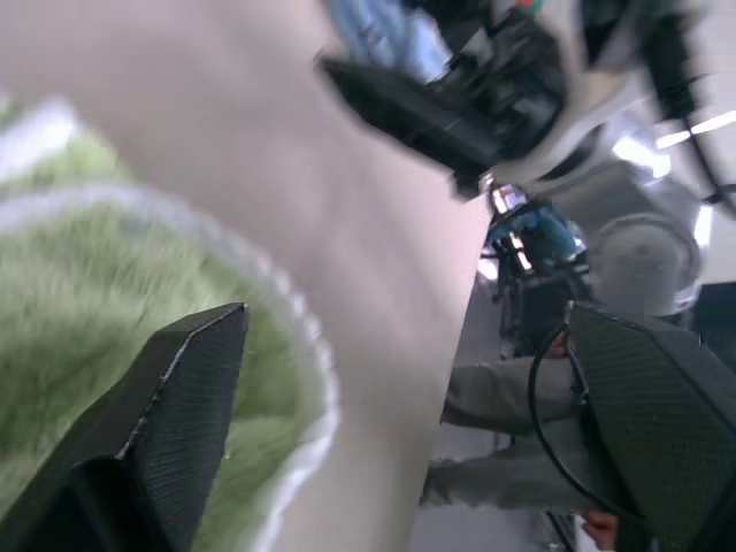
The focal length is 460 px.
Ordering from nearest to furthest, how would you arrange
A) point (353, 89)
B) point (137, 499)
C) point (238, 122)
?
point (137, 499), point (353, 89), point (238, 122)

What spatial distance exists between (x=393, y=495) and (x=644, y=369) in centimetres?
16.9

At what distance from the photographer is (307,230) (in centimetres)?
22.5

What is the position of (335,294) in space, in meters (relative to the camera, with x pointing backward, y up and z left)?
(-0.226, -0.008, 0.016)

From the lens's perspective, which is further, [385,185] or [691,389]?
[385,185]

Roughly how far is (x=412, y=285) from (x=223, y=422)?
0.223m

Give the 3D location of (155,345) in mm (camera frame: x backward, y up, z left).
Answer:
(-73, -11, 34)

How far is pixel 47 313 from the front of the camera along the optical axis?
3.79 inches

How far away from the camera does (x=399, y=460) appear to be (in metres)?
0.229

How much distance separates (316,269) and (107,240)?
115mm

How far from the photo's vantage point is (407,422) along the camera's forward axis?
24.6 cm

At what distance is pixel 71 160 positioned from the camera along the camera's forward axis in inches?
4.65

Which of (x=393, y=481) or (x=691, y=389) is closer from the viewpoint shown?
(x=691, y=389)

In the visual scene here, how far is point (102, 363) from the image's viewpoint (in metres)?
0.101

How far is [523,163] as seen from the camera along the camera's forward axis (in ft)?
0.599

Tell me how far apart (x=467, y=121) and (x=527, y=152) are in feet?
0.112

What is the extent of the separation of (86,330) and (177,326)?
0.123ft

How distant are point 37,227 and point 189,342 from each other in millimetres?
60

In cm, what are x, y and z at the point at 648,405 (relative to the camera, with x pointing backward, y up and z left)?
(-7.3, -2.1, -4.6)

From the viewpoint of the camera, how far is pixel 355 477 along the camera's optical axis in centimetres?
19.6

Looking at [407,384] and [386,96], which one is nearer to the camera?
[386,96]

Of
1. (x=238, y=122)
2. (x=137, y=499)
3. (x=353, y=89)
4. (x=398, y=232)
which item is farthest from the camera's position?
(x=398, y=232)

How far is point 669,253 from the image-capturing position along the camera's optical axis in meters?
0.234
